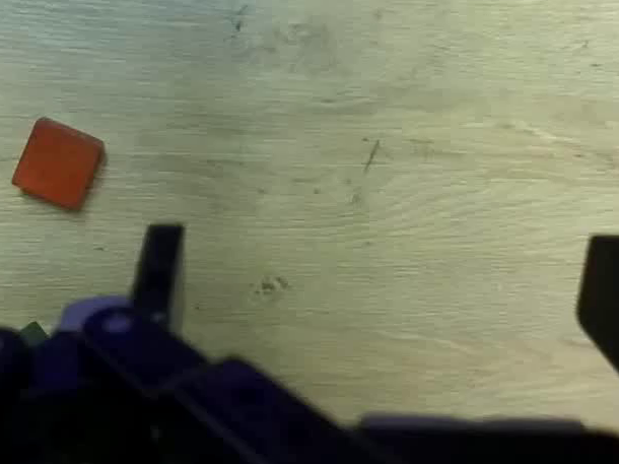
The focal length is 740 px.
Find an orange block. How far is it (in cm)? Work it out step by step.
Position in the image: (58, 163)
Opposite edges: (44, 199), (73, 128)
Apparent span = √((73 − 44)² + (199 − 128)²) = 77 px
True span ≈ 4.5 cm
Depth = focal length × true span ÷ apparent span = 740 × 4.5 ÷ 77 = 43.2 cm
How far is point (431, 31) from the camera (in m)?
0.474
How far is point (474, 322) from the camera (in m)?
0.505
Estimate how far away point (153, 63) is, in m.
0.451
